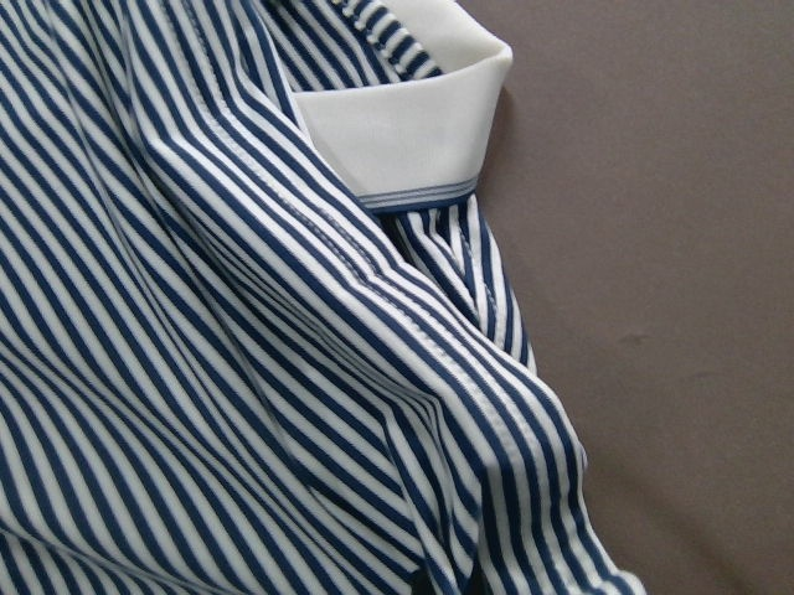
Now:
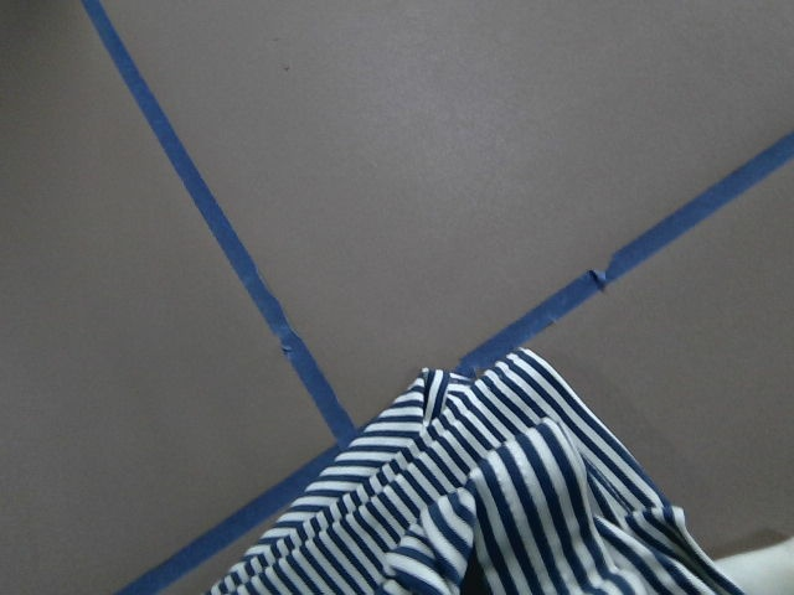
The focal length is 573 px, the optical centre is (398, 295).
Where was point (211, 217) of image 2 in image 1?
out of view
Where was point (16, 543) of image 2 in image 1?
out of view
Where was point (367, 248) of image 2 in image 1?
out of view
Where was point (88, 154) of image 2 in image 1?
out of view
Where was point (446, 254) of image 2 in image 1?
out of view
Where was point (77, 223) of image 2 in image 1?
out of view
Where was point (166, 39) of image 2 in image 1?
out of view
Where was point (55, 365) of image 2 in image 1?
out of view
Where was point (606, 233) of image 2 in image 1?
out of view
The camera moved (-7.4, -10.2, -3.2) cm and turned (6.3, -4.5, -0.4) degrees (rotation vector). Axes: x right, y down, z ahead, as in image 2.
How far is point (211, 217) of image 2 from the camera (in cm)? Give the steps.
Same point in image 1: out of view, so can't triangulate
Estimated depth ≈ 28.9 cm
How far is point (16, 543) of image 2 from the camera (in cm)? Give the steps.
Same point in image 1: out of view, so can't triangulate
Estimated depth ≈ 25.6 cm
